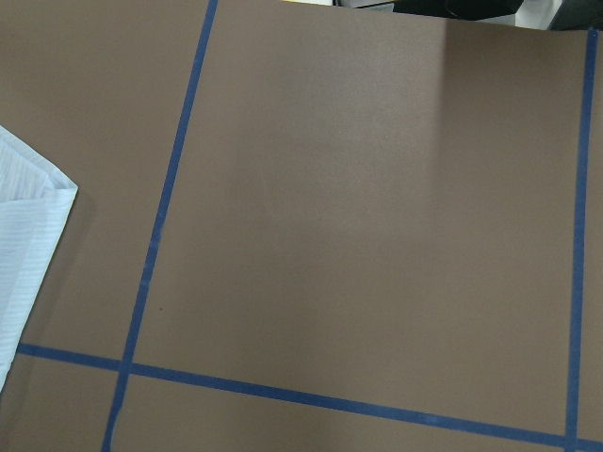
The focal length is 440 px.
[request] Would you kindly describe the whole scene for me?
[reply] A mostly bare brown surface fills the view, with dark blue lines running across it and crossing near the bottom. A white, ribbed, folded item that looks like cloth or a paper towel enters from the left. Some black and pale objects are partly visible along the top edge towards the right.
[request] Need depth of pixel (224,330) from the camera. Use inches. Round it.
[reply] 16
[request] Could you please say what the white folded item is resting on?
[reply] It is resting on the brown surface.
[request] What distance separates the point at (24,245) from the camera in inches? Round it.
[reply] 17
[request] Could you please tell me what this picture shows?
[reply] It shows a brown surface marked with dark blue lines, with part of a white, folded, cloth-like item at the left edge.
